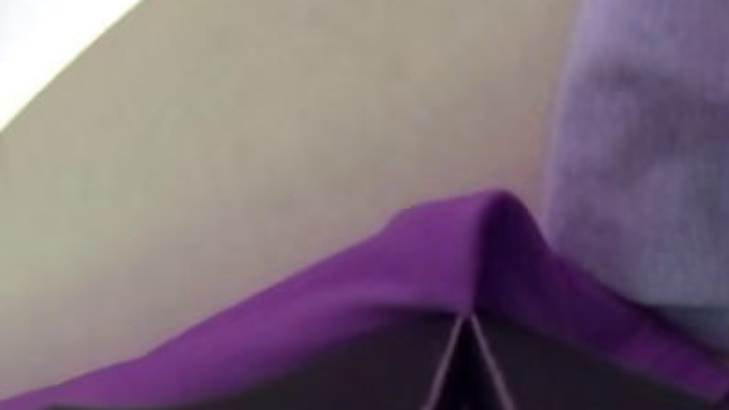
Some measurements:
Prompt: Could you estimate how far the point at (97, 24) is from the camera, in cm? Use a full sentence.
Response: Relative to the camera, the point at (97, 24) sits at a depth of 26 cm.

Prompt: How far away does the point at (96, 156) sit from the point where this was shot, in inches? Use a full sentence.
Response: The point at (96, 156) is at a depth of 10 in.

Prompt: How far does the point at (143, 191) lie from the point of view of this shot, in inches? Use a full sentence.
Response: The point at (143, 191) sits 10 in from the camera.

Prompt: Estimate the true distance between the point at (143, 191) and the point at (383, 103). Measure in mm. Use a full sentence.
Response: The point at (383, 103) lies at a distance from the point at (143, 191) of about 115 mm.

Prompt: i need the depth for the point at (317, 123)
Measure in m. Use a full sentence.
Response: The estimated depth of the point at (317, 123) from the camera is 0.20 m.

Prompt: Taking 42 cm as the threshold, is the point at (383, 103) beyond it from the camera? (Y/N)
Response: N

